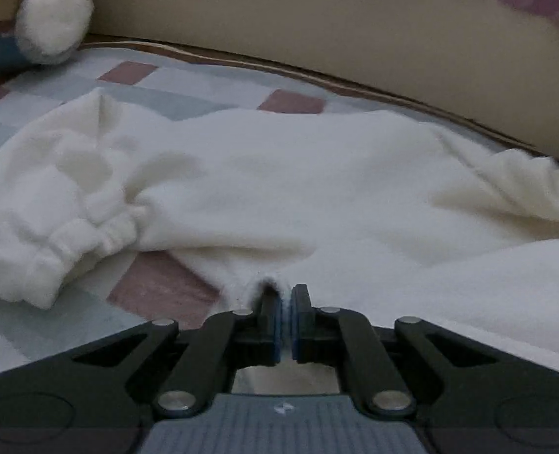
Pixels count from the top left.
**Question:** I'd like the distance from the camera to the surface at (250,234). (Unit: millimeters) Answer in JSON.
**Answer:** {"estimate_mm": 222}

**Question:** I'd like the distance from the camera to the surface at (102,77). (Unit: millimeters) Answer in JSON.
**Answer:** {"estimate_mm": 427}

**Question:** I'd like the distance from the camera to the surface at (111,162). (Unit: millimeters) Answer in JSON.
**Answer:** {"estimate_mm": 245}

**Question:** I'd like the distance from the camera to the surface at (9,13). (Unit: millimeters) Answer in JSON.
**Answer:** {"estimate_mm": 350}

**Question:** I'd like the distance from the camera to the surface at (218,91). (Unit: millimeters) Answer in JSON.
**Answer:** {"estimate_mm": 413}

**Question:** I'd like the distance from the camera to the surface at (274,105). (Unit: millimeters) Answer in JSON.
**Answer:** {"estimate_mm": 401}

